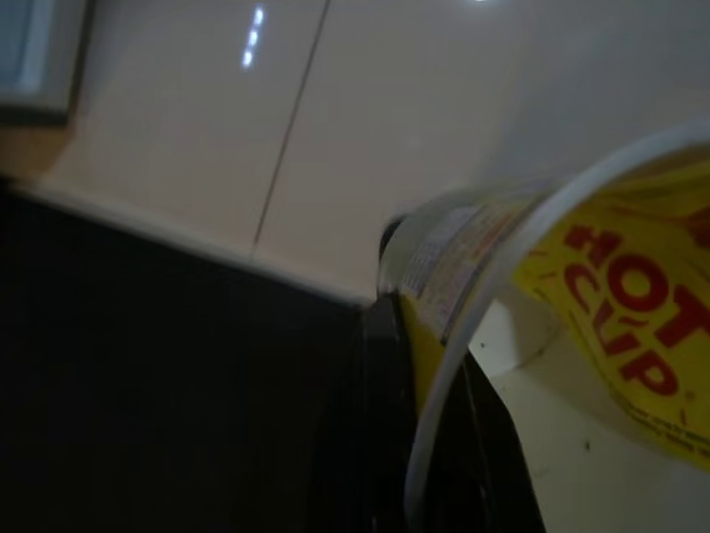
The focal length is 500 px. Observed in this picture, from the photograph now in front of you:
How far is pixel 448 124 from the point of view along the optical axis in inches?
22.67

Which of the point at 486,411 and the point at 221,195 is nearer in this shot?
the point at 486,411

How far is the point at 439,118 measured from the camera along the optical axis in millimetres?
575

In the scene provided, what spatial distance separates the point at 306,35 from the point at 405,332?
526 mm

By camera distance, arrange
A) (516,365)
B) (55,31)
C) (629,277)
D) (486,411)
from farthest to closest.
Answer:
(55,31) → (516,365) → (629,277) → (486,411)

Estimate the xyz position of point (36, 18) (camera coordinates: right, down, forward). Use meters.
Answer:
(-0.277, -0.216, 0.441)

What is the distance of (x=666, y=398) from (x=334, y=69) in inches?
20.46

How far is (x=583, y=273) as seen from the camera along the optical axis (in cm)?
12.1

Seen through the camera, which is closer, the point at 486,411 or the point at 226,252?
the point at 486,411

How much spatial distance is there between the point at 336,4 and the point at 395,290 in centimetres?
53.2

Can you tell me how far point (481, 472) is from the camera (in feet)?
0.21

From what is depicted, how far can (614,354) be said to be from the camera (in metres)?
0.12

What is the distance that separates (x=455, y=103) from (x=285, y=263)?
26.8 centimetres

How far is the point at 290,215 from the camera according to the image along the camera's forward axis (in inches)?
23.49

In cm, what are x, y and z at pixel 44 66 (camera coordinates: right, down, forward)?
(-28.5, -18.3, 46.3)

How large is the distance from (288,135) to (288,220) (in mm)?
98

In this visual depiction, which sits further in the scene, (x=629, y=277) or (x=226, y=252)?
(x=226, y=252)

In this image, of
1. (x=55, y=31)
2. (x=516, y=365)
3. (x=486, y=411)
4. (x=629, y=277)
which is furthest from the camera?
(x=55, y=31)

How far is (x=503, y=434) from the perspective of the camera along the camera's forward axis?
0.222 feet

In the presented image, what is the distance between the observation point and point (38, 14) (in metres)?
0.44

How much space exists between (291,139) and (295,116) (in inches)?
0.99

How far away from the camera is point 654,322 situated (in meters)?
0.11

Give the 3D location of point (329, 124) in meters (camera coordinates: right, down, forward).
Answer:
(-0.030, -0.162, 0.572)
